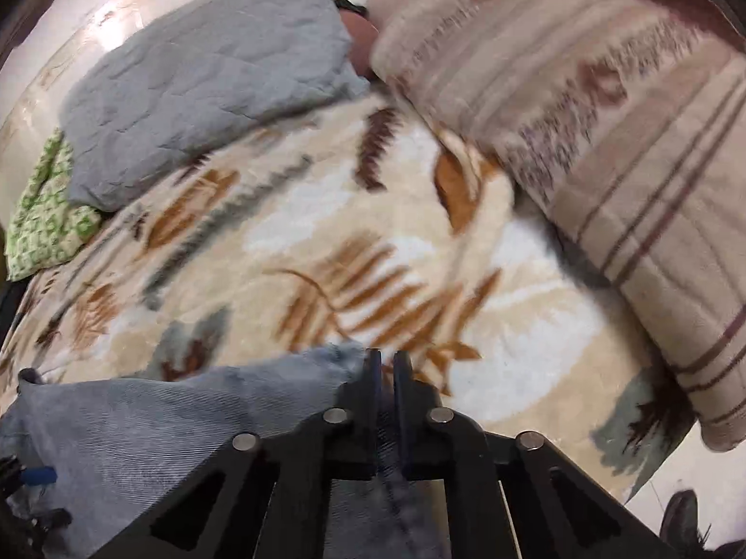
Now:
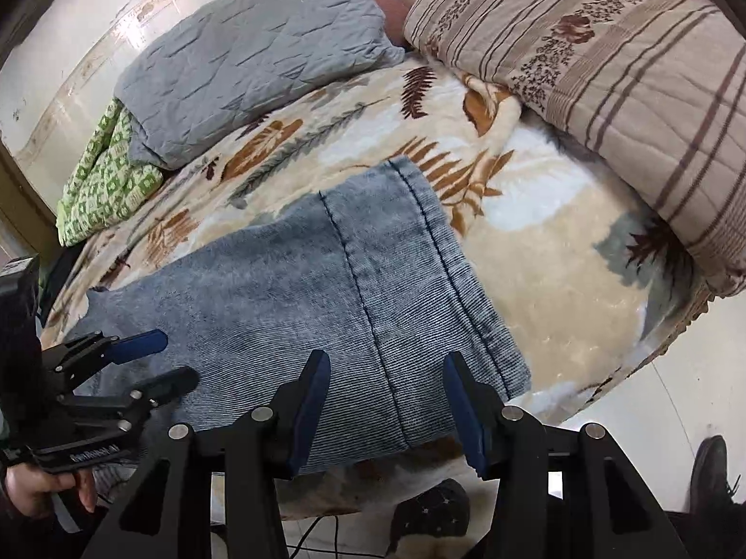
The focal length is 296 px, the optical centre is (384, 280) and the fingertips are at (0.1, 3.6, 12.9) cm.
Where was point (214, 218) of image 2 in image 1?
[126, 321]
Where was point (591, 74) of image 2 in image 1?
[625, 162]
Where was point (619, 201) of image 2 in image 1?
[632, 356]
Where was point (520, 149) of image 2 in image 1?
[509, 268]
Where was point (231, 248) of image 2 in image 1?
[132, 400]
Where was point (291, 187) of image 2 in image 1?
[210, 288]
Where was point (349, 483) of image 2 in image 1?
out of view
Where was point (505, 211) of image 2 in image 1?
[482, 389]
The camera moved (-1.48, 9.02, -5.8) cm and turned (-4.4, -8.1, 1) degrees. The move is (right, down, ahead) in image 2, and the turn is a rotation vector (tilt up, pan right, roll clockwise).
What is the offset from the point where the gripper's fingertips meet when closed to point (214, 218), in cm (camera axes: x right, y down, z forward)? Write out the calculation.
Same point in image 1: (126, 321)
Lens distortion: too large to triangulate
Estimated depth ≈ 27.9 cm
Right of the camera ≈ -18.5 cm
Down from the camera ≈ -6.8 cm
From the fingertips = (right, down, depth) - fingertips = (-18.5, -6.8, 27.9) - (0.1, 3.6, 12.9) = (-18.6, -10.4, 15.0) cm
Between the fingers? no
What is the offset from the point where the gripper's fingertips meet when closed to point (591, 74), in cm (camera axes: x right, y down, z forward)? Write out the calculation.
Same point in image 1: (625, 162)
Lens distortion: too large to triangulate
Estimated depth ≈ 15.2 cm
Right of the camera ≈ 17.2 cm
Down from the camera ≈ -17.1 cm
From the fingertips = (right, down, depth) - fingertips = (17.2, -17.1, 15.2) - (0.1, 3.6, 12.9) = (17.1, -20.7, 2.3) cm
Between the fingers? no
